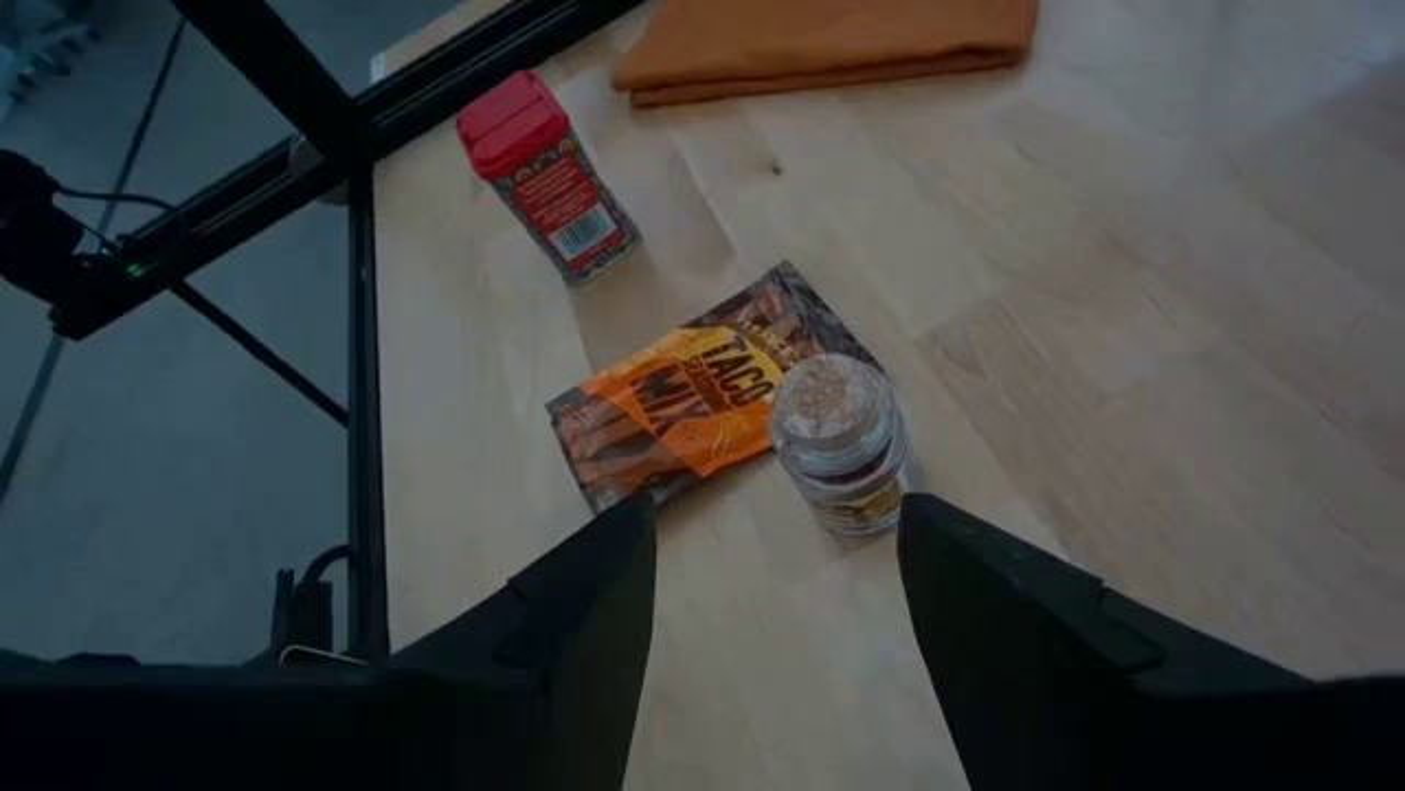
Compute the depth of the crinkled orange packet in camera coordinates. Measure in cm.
28.5

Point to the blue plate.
not found

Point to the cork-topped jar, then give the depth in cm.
x=837, y=436, 20.4 cm

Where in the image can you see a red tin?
x=545, y=179

